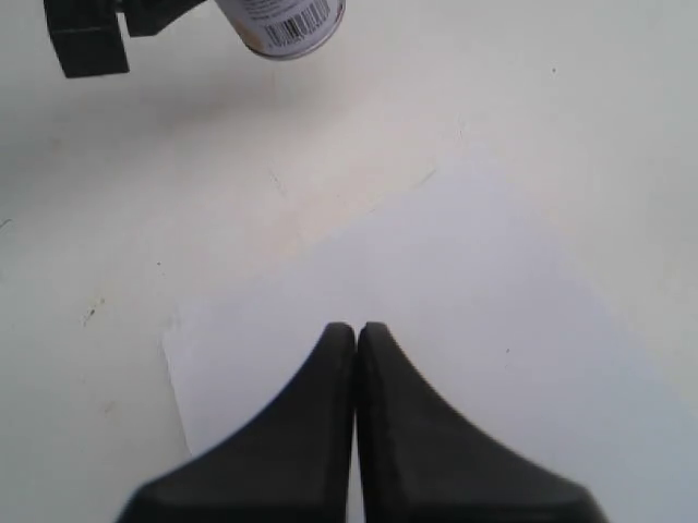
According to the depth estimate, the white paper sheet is 29 cm from the camera.
